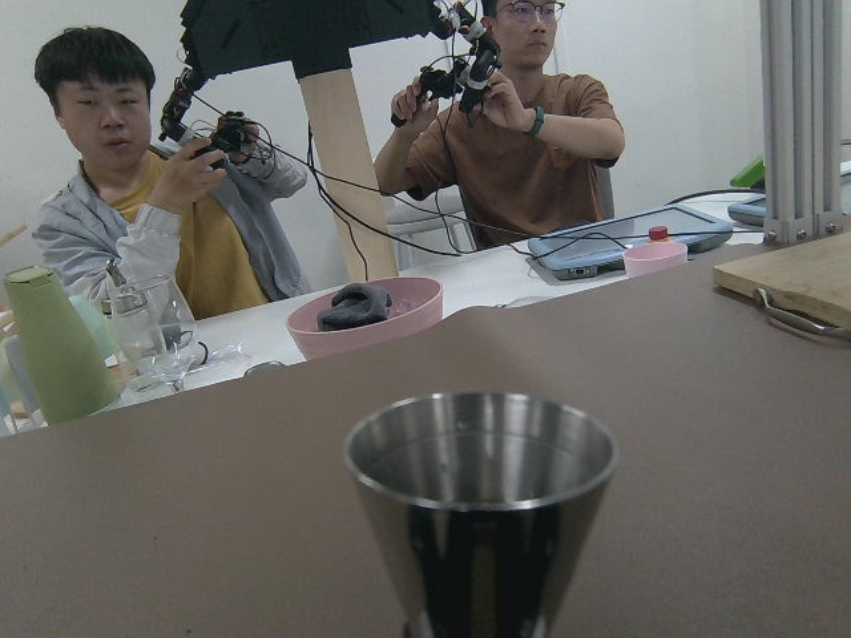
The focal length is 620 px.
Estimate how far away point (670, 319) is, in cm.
50.3
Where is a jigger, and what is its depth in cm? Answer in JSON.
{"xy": [474, 525], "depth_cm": 16.3}
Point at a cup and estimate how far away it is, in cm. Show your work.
Position in the image: (657, 255)
Endpoints: (624, 264), (687, 248)
Span in the image = √((687 - 624)² + (264 - 248)²) = 65 px
Real span ≈ 8.2 cm
Distance = focal length × real span / span in the image = 620 × 8.2 / 65 = 78.2 cm
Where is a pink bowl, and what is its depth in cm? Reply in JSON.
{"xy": [317, 342], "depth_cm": 68.2}
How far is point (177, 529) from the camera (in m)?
0.37
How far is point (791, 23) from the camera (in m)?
0.55
